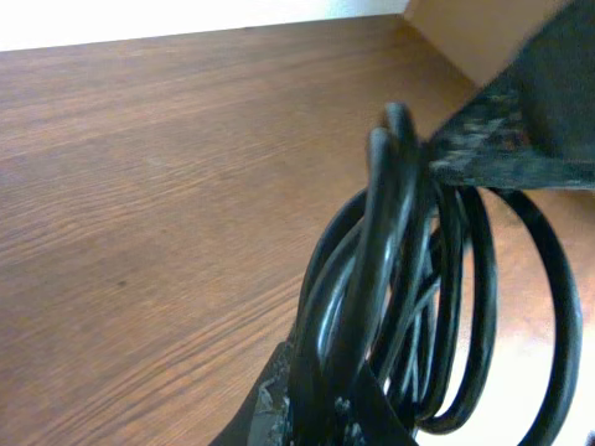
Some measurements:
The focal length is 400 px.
Q: Depth reading at point (x=164, y=315), in cm?
A: 35.6 centimetres
Q: In this picture, how far from the camera is point (x=110, y=71), in cm?
A: 50.0 centimetres
Q: Quick one: depth of point (x=223, y=156), in cm?
A: 48.2 centimetres
Q: Which is nearer in depth, point (x=24, y=43) or point (x=26, y=145)?
A: point (x=26, y=145)
Q: Give the depth of point (x=258, y=338) relative to the camera. Give it in cm.
A: 37.1 centimetres
Q: Camera distance of point (x=140, y=280), in cm?
A: 36.7 centimetres
Q: Not the pixel distance, the real one: how far is point (x=258, y=338) from point (x=140, y=280), in cm?
A: 11.7 centimetres
